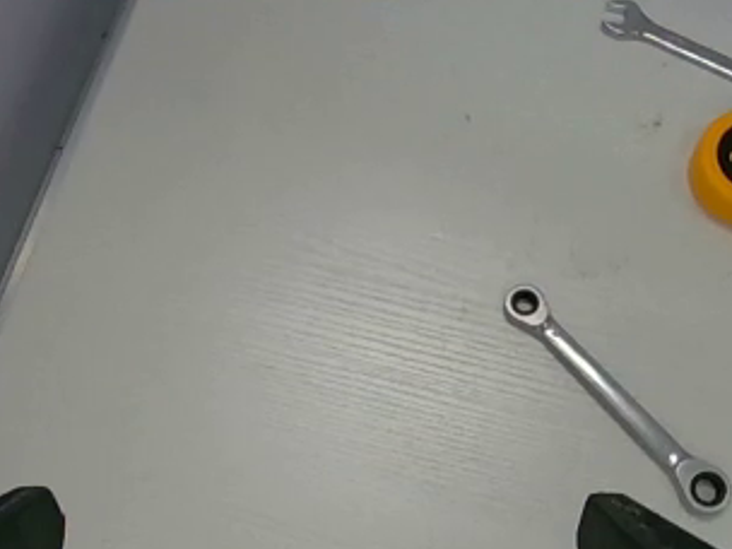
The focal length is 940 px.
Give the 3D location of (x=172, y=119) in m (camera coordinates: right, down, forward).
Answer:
(-0.102, -0.080, 0.509)

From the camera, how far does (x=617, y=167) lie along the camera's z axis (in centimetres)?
48.2

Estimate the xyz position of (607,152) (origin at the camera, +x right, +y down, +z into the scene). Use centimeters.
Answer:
(12.1, -6.0, 48.5)

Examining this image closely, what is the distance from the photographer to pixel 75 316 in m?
0.469

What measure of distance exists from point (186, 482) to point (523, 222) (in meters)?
0.207

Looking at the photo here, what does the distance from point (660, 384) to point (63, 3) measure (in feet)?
1.246

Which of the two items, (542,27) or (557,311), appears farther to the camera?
(542,27)

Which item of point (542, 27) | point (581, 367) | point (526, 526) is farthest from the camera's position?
point (542, 27)

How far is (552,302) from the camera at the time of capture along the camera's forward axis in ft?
1.497

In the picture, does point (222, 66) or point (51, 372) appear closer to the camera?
point (51, 372)

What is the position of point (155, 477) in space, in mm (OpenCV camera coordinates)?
(-99, 96, 434)

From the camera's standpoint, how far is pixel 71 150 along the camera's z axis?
1.667 feet

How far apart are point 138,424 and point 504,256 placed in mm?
195

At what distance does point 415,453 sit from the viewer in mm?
431

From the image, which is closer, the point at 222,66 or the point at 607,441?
the point at 607,441

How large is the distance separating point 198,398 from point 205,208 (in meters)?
0.101

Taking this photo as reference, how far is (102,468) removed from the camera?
43.7 cm

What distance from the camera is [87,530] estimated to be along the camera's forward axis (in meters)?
0.426

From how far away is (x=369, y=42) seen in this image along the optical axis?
1.706 feet

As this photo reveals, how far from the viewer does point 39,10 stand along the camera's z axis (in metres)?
0.522

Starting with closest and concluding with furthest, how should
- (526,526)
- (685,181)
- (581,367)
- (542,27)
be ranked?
(526,526), (581,367), (685,181), (542,27)

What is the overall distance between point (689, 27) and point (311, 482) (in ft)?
1.006

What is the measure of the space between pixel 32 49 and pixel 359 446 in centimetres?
28.2
